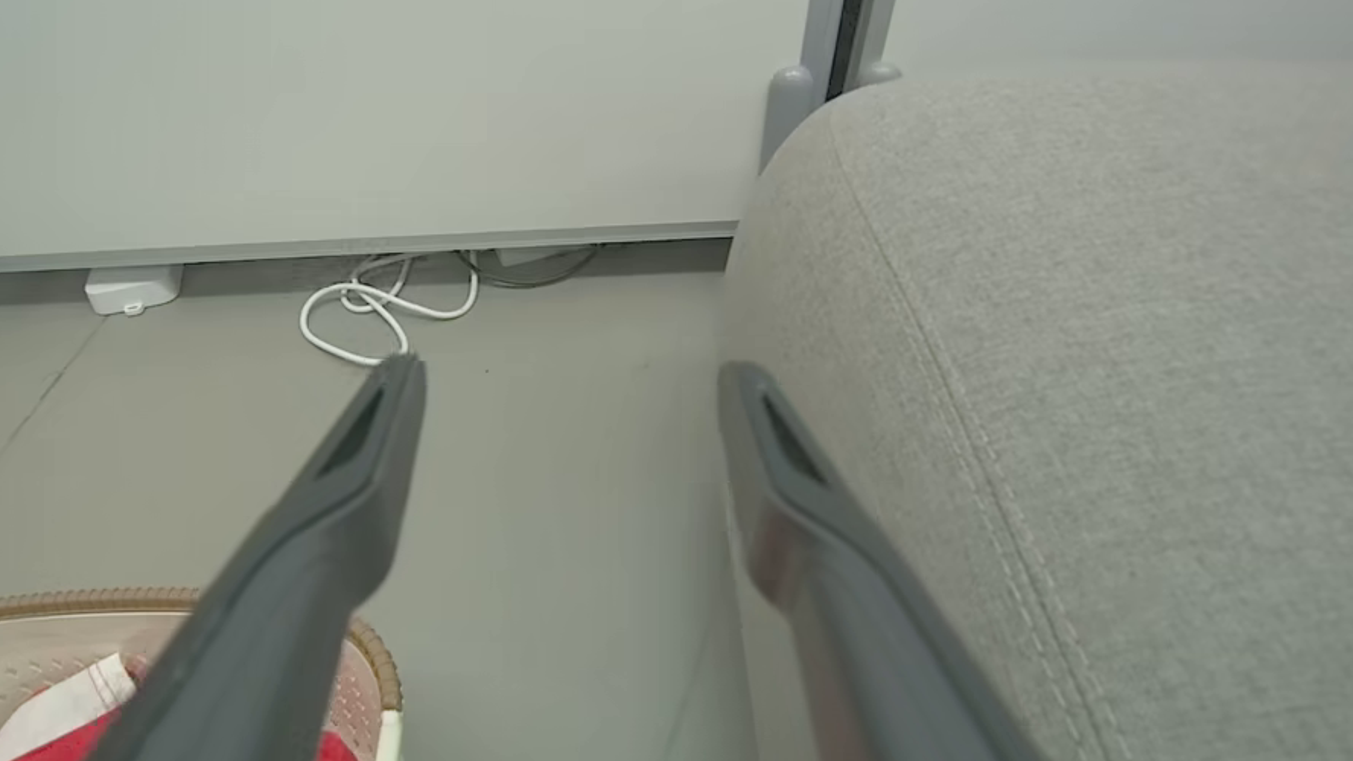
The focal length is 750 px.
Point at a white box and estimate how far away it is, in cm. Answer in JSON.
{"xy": [131, 289], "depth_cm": 82.4}
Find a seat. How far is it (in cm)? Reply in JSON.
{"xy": [1209, 411], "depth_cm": 19.5}
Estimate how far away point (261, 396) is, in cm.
72.2
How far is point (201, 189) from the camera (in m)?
0.739
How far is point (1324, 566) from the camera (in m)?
0.160
